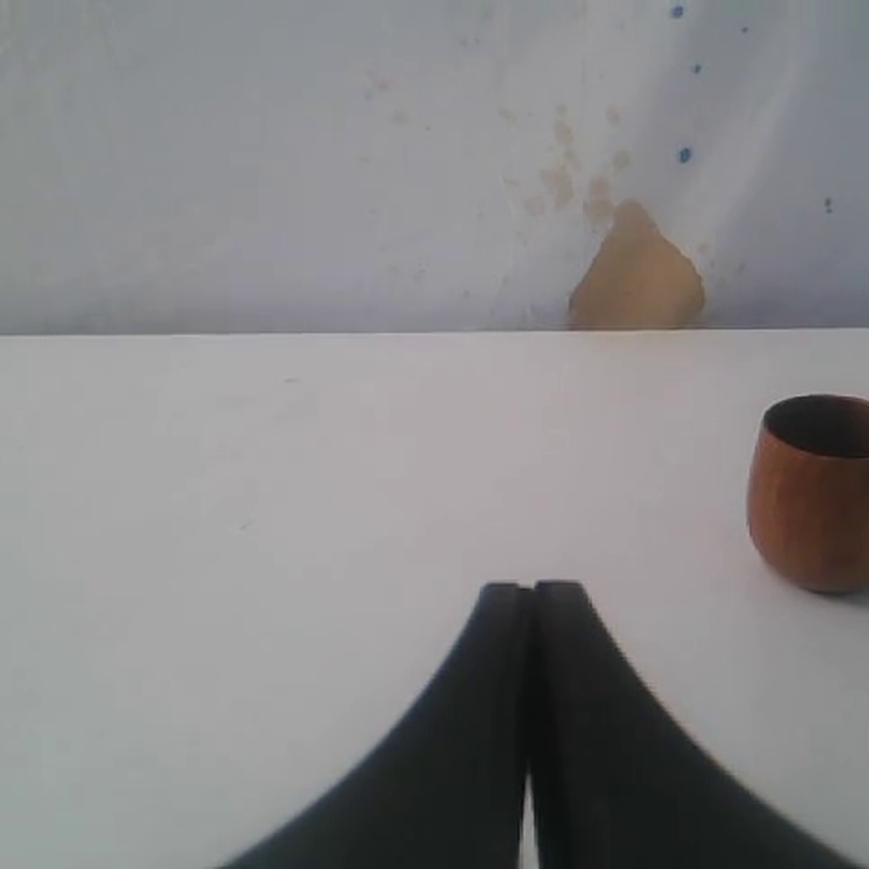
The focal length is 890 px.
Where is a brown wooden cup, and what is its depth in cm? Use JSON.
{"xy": [828, 489], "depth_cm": 37.3}
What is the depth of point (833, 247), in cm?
73.6
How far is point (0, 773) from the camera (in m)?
0.326
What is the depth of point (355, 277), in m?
0.768
